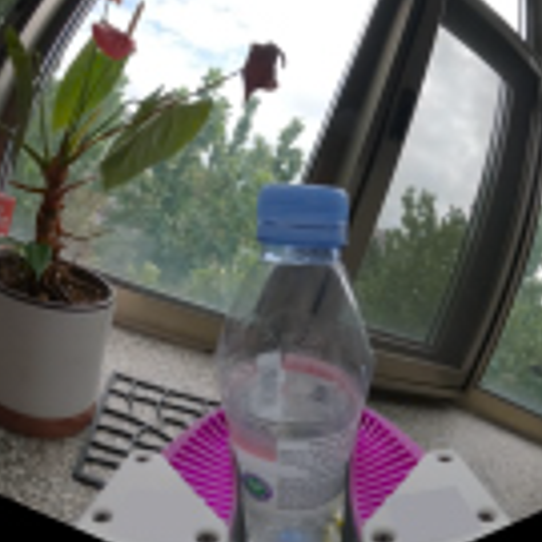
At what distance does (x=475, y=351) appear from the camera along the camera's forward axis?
0.803 metres

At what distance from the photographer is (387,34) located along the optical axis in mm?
659

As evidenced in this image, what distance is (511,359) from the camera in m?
0.850

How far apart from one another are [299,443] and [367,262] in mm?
709

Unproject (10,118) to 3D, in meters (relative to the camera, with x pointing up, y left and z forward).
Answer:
(0.311, 0.547, 0.514)

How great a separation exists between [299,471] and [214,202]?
2.093ft

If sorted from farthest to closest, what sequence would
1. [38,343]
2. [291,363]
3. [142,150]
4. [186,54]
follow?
[186,54], [142,150], [38,343], [291,363]

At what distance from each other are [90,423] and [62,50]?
28.25 inches

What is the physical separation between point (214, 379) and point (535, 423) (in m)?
0.900

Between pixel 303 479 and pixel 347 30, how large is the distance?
870mm

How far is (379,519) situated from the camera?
0.227 feet

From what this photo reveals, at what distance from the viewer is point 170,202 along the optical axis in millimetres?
670

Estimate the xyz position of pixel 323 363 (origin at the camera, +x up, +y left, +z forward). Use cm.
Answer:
(-2.4, -1.3, 8.9)

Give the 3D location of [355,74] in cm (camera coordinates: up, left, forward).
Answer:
(43.5, -18.1, 67.3)

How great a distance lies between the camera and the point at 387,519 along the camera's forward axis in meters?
0.068

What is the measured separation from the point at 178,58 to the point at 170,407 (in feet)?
2.104

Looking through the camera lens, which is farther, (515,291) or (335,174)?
(515,291)

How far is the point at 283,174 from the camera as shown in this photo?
0.713m

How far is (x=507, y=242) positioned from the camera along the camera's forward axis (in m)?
0.777

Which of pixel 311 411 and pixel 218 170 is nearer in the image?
pixel 311 411

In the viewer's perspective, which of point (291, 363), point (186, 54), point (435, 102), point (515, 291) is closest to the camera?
point (291, 363)

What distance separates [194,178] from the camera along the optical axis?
0.671 meters

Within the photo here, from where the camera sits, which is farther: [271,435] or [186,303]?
[186,303]
